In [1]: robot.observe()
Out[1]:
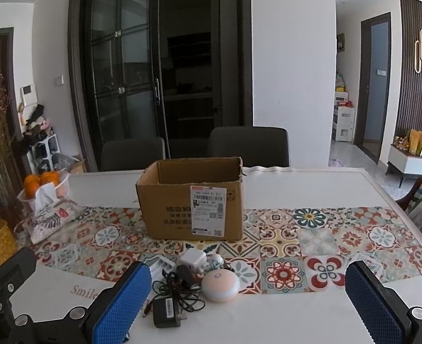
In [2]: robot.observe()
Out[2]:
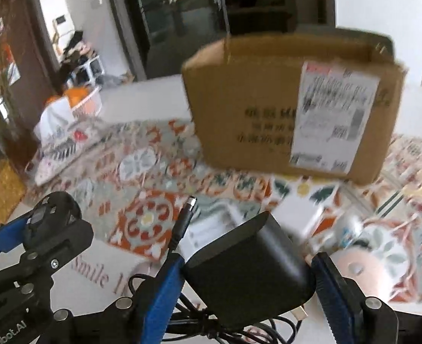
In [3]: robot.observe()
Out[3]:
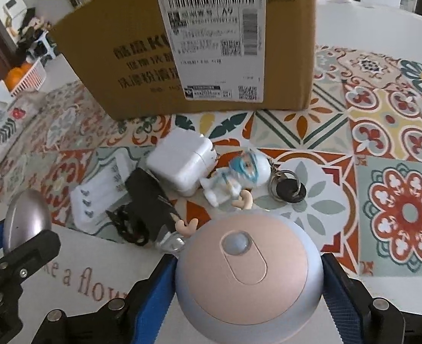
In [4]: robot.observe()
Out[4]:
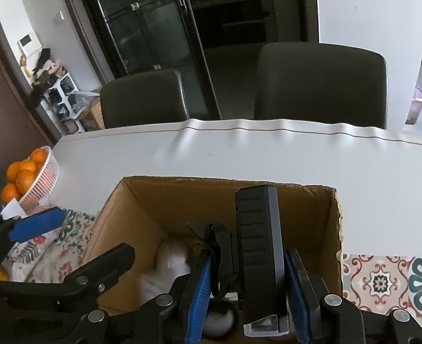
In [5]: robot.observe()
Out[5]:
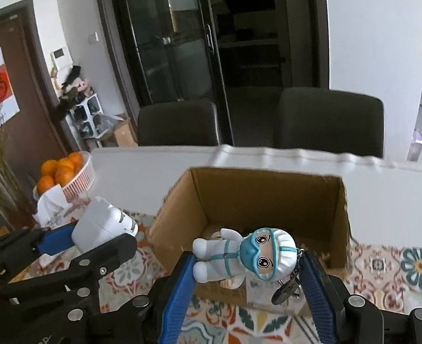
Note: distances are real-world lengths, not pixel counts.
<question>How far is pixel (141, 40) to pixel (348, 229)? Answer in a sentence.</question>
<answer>A string stretched from pixel (141, 40) to pixel (348, 229) would measure 74.6 inches.</answer>
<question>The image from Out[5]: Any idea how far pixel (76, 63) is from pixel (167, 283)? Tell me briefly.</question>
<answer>The distance separating pixel (76, 63) and pixel (167, 283) is roughly 94.2 inches.</answer>
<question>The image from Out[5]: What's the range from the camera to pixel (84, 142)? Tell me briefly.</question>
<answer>From the lens, pixel (84, 142) is about 80.1 inches away.</answer>
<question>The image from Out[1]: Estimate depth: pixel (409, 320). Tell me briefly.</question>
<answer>From the lens, pixel (409, 320) is about 1.8 inches away.</answer>
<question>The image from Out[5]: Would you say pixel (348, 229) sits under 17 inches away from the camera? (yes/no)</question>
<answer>yes</answer>
